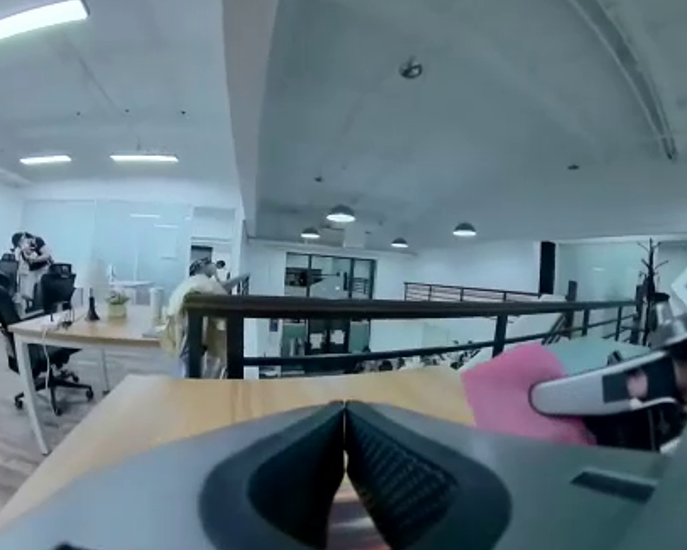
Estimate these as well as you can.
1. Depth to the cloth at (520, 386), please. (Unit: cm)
~16.9 centimeters
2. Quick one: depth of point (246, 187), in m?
~2.880 meters
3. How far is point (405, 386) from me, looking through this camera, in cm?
~78.8 centimeters
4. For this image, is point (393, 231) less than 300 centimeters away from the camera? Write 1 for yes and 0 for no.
0
